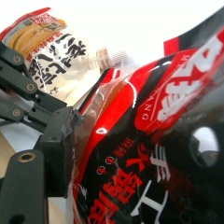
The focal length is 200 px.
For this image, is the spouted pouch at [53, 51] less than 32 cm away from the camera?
yep
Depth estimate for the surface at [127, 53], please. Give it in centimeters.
Maybe 17.5 cm.
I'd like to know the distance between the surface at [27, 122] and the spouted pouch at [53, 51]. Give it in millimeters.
Somewhere around 86 mm.
